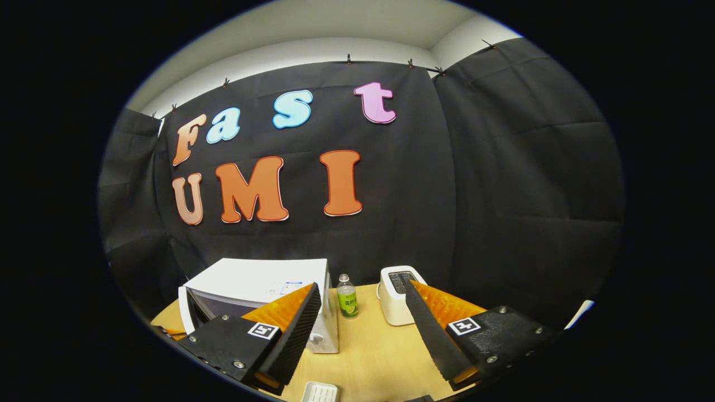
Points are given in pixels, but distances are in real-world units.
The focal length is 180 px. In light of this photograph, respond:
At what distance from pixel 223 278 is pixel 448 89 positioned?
1.472 metres

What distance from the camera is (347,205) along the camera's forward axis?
0.774 meters

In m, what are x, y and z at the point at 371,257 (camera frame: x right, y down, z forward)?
(0.053, 0.287, 0.818)

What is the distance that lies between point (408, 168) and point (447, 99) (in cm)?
60.4

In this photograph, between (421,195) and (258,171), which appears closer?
(258,171)

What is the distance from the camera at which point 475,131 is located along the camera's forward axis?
0.680 metres

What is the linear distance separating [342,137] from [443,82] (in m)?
0.806

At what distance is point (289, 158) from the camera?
704 mm

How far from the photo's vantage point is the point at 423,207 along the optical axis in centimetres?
82.4

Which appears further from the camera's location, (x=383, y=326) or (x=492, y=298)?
(x=492, y=298)

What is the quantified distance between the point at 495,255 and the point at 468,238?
201 mm

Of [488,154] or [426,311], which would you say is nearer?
[426,311]

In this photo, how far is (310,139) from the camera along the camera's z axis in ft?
2.332

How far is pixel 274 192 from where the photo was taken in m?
0.708

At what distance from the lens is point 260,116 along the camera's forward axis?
2.137ft

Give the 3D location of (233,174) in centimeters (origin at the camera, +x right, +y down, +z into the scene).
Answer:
(-58.9, -15.8, 65.8)

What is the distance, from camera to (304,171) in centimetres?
72.6
